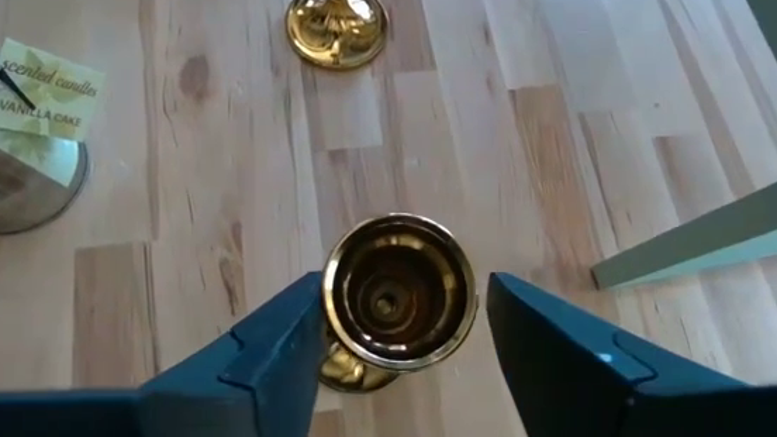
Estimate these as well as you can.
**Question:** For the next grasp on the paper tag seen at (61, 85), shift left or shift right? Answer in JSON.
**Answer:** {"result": "left"}

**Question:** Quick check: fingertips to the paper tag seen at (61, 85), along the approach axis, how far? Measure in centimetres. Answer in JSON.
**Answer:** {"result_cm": 11.4}

